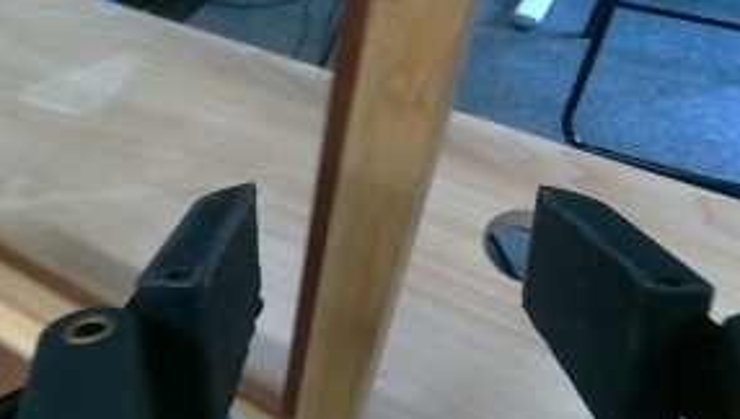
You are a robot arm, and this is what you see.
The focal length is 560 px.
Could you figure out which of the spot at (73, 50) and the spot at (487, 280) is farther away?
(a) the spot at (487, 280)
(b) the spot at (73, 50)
(b) the spot at (73, 50)
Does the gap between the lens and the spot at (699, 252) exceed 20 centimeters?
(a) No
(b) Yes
(b) Yes
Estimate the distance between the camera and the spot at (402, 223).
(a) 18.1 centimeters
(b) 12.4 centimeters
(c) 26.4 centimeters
(b) 12.4 centimeters
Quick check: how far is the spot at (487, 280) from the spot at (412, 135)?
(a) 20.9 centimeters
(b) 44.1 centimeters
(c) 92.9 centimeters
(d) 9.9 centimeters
(a) 20.9 centimeters
